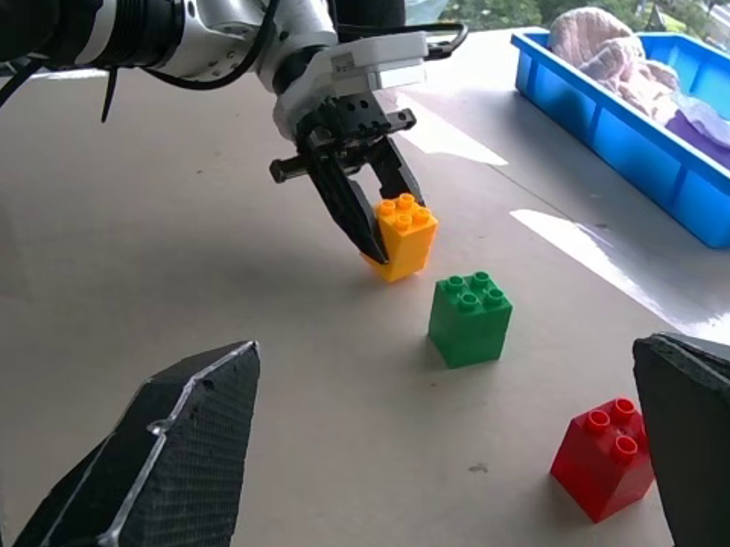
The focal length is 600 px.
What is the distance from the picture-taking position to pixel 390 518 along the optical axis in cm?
24.4

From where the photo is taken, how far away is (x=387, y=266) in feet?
1.219

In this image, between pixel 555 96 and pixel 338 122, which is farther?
pixel 555 96

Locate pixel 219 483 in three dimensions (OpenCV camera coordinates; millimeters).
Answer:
(-20, 29, 83)

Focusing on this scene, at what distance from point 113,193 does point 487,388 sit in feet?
0.983

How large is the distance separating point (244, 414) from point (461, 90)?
614 millimetres

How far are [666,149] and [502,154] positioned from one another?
13.9cm

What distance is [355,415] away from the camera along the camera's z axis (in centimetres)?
28.9

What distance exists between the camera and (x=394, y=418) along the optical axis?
0.289m

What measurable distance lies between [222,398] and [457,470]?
20.1 centimetres

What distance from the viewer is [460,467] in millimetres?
266

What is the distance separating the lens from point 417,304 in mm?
360

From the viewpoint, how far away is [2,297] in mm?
344

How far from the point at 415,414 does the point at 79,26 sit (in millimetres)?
248

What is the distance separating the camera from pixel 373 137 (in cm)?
36.7

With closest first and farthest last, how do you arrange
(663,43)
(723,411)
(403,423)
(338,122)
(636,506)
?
(723,411)
(636,506)
(403,423)
(338,122)
(663,43)

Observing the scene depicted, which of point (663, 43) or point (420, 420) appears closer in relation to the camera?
point (420, 420)

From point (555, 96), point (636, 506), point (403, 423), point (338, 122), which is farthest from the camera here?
point (555, 96)

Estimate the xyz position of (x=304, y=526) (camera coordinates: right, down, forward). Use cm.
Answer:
(-2.4, 10.3, 24.0)

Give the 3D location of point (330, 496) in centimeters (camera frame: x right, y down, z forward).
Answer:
(-1.4, 9.5, 25.2)

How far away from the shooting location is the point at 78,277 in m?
0.362

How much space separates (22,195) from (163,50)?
0.169 m

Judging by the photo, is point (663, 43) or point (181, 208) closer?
point (181, 208)
